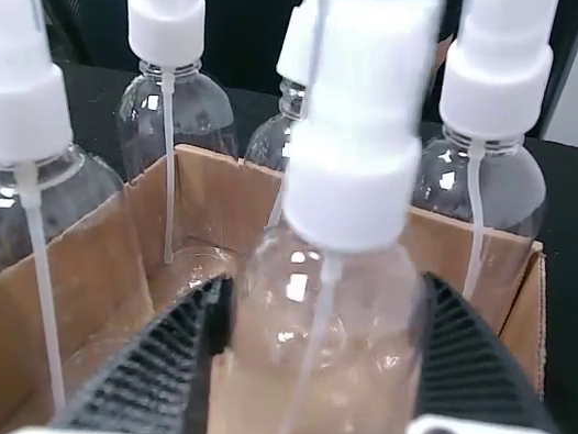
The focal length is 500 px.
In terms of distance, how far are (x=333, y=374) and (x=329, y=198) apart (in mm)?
43

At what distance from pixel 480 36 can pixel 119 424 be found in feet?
0.351

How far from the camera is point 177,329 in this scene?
0.103 m

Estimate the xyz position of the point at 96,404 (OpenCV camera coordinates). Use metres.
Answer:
(-0.032, 0.031, 0.083)

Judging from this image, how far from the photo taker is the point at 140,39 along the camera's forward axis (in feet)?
0.509

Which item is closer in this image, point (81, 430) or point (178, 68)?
point (81, 430)

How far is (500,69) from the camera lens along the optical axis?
0.380ft

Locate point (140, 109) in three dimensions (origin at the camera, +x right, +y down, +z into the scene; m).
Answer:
(-0.051, -0.037, 0.170)

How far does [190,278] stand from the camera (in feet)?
0.709

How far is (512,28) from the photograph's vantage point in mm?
106

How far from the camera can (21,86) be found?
106 mm

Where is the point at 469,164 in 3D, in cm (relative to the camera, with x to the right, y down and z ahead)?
(4.9, -1.4, 13.5)

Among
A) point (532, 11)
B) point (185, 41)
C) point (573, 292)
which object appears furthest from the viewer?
point (573, 292)

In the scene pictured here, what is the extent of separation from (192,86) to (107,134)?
159mm

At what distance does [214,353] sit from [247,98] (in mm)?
264

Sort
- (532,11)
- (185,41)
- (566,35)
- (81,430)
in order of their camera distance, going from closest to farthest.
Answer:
(81,430) < (532,11) < (185,41) < (566,35)

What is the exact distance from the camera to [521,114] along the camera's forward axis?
4.83 inches

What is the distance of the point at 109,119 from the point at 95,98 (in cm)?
3.0

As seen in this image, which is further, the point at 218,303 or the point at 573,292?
the point at 573,292

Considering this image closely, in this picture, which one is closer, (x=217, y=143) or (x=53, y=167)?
(x=53, y=167)

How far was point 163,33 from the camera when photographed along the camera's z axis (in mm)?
152

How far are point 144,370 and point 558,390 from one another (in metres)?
0.158

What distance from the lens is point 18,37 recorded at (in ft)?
0.336
